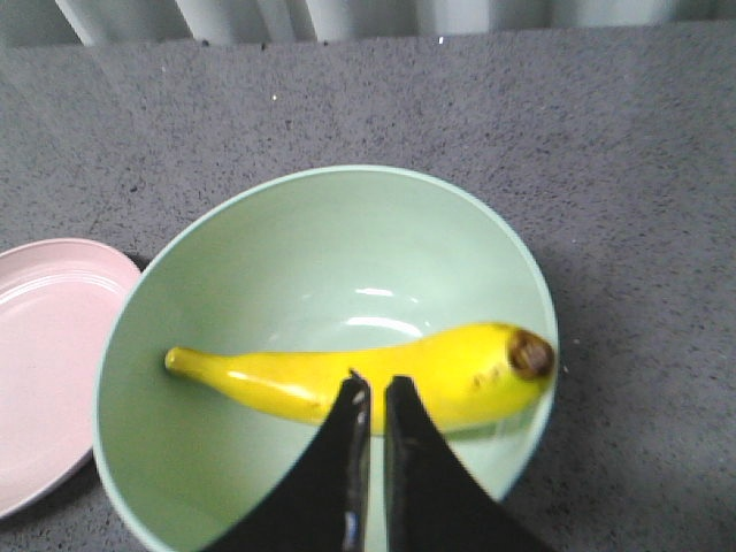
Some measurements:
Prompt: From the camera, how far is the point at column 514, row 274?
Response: About 0.24 meters.

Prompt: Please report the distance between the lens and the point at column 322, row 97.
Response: About 0.50 meters.

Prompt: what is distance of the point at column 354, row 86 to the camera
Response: About 0.50 meters.

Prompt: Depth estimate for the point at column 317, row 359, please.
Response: About 0.28 meters.

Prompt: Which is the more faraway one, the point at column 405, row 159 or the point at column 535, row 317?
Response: The point at column 405, row 159.

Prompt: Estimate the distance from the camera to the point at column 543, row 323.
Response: About 0.21 meters.

